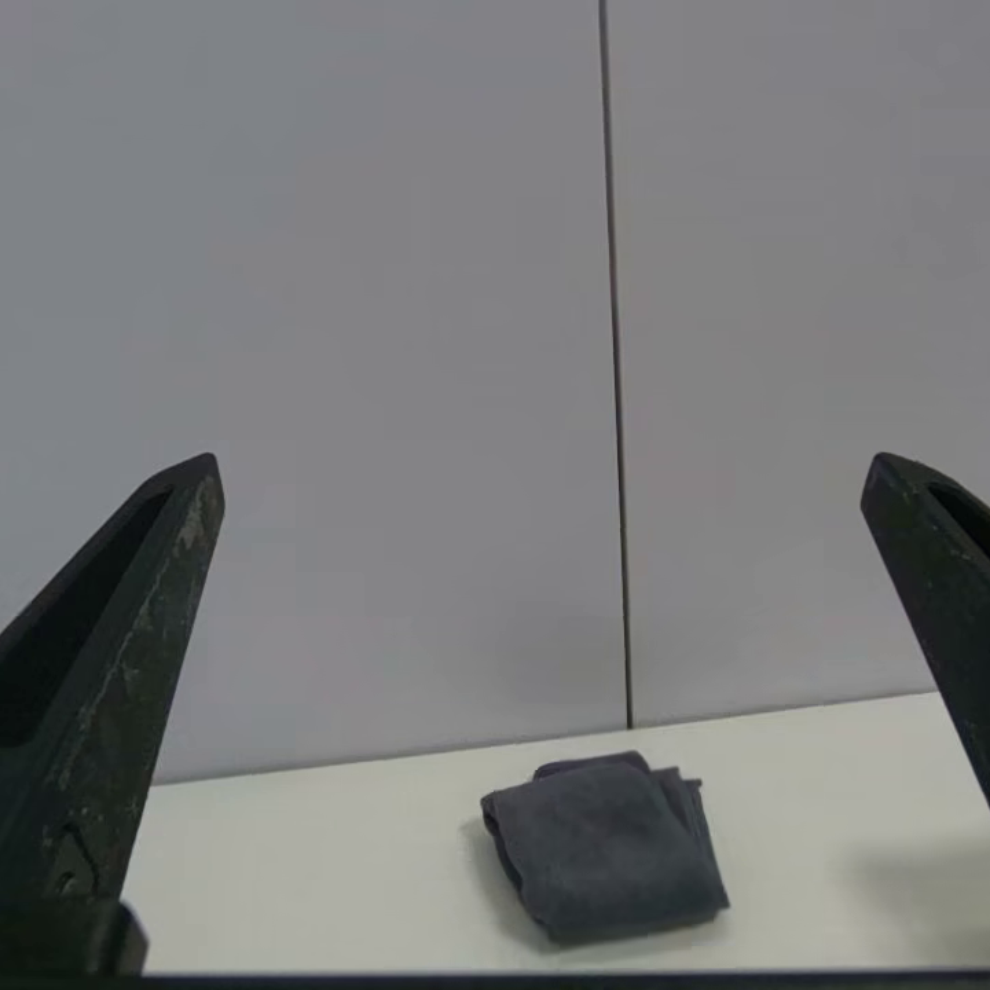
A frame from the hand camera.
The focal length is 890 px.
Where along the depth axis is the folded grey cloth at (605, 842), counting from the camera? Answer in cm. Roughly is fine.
~46 centimeters
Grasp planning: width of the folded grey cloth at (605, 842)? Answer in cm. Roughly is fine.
~12 centimeters
